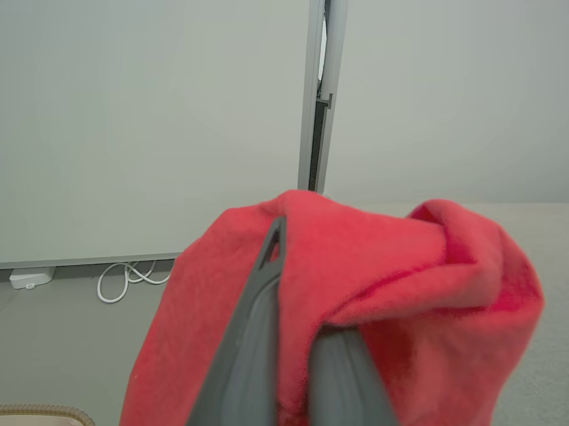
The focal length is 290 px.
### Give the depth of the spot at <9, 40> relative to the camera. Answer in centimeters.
About 52.1 cm.

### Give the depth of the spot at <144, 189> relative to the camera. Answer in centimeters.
About 70.3 cm.

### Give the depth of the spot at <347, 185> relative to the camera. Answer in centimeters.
About 78.2 cm.

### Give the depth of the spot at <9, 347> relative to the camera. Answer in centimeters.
About 62.2 cm.

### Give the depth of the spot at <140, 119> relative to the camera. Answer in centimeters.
About 62.4 cm.

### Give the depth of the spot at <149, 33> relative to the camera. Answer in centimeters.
About 55.0 cm.

